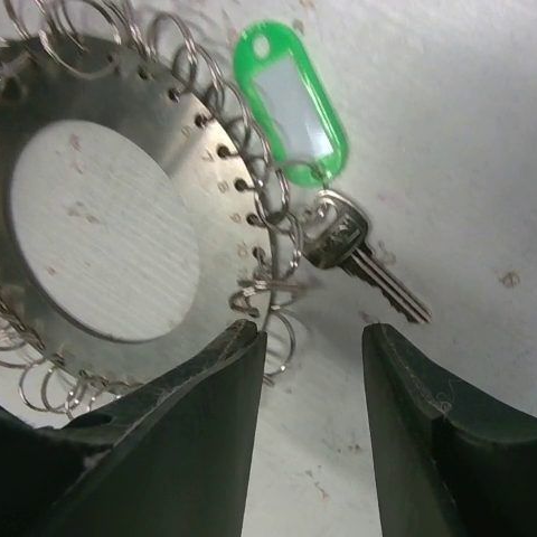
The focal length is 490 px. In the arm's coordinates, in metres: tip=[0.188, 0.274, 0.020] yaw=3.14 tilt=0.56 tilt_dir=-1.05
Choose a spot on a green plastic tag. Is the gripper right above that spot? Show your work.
Green plastic tag: at (276, 77)
Where the gripper would land: (326, 303)
Offset right in the picture ≈ -0.015 m
Offset up in the picture ≈ 0.071 m
Picture right, in the arm's axes = (cos(yaw), sin(yaw)) = (cos(3.14), sin(3.14)) = (-1.000, 0.002)
Picture up, in the arm's axes = (-sin(yaw), cos(yaw)) = (-0.002, -1.000)
Move = offset right × picture right + offset up × picture up = -0.015 × (-1.000, 0.002) + 0.071 × (-0.002, -1.000) = (0.015, -0.071) m
New position = tip + move = (0.188, 0.274) + (0.015, -0.071) = (0.203, 0.203) m
Distance to move = √(0.015² + (-0.071)²) = 0.073 m
Lined up (within 0.02 m)? 0.073 ≥ 0.02, so no
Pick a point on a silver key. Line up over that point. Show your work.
Silver key: at (339, 248)
Where the gripper would land: (326, 303)
Offset right in the picture ≈ 0.005 m
Offset up in the picture ≈ 0.020 m
Picture right, in the arm's axes = (cos(yaw), sin(yaw)) = (cos(3.14), sin(3.14)) = (-1.000, 0.002)
Picture up, in the arm's axes = (-sin(yaw), cos(yaw)) = (-0.002, -1.000)
Move = offset right × picture right + offset up × picture up = 0.005 × (-1.000, 0.002) + 0.020 × (-0.002, -1.000) = (-0.005, -0.020) m
New position = tip + move = (0.188, 0.274) + (-0.005, -0.020) = (0.183, 0.254) m
Distance to move = √((-0.005)² + (-0.020)²) = 0.021 m
Lined up before moving (within 0.02 m)? 0.021 ≥ 0.02, so no
